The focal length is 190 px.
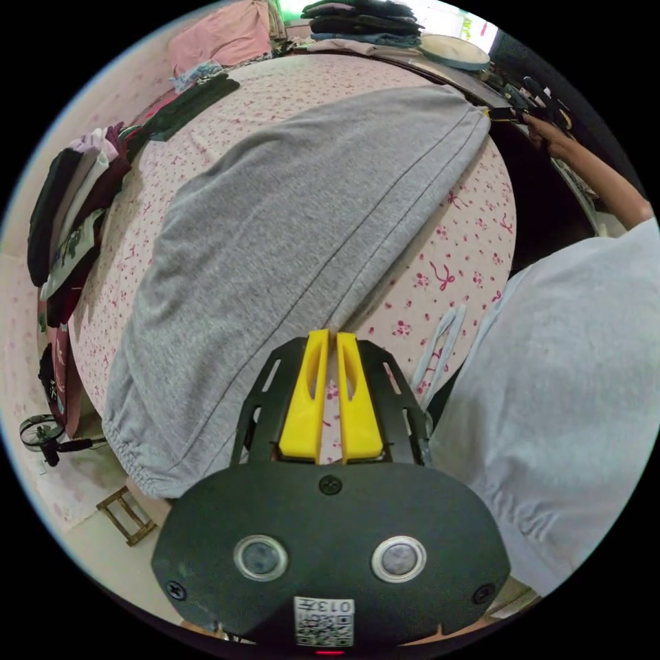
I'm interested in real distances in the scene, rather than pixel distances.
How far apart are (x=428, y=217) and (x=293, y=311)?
0.239 m

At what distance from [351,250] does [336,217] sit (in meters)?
0.054

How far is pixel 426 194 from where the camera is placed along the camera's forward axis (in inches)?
9.07

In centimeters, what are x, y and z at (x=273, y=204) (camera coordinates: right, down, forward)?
(-8.9, -18.8, 23.6)

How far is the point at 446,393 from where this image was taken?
0.834 feet

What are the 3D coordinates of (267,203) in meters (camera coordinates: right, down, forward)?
(-0.098, -0.191, 0.236)

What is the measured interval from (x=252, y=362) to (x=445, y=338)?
0.877 feet

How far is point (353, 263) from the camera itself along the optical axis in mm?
236

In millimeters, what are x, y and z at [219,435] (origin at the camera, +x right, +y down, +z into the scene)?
(-161, 141, 222)

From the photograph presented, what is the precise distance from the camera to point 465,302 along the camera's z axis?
254 mm

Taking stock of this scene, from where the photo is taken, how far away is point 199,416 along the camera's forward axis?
22.5 cm

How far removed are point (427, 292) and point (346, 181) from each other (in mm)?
206

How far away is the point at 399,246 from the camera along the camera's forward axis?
0.234 meters

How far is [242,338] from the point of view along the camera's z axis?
0.232m

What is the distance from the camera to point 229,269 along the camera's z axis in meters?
0.238

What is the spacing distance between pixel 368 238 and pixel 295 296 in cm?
12.3

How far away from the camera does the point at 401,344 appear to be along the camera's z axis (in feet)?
0.842

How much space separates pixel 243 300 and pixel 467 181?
46.0cm
